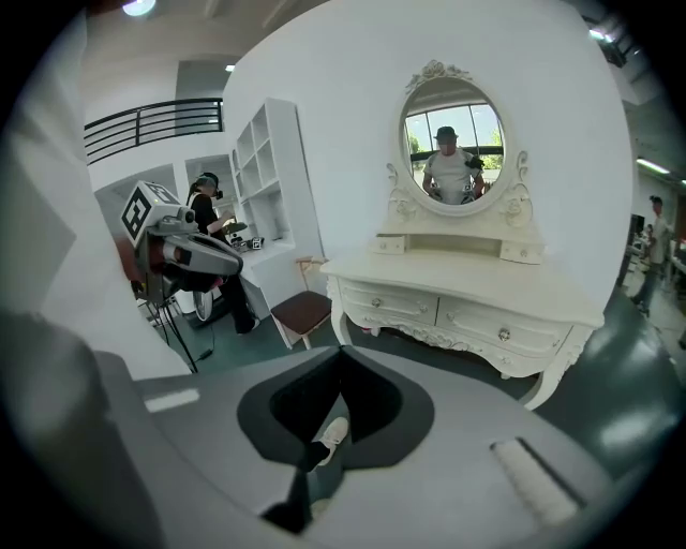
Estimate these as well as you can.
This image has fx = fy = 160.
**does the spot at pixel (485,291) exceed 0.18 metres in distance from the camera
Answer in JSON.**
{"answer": true}

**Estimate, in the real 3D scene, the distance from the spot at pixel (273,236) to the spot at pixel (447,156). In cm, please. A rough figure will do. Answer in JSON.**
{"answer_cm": 170}

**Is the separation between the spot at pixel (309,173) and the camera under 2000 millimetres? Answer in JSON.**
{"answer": true}

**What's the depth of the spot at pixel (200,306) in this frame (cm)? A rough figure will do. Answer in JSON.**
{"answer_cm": 109}

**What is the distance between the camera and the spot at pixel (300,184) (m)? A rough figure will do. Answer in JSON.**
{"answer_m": 1.15}

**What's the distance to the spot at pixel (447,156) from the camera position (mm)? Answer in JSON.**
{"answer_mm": 567}

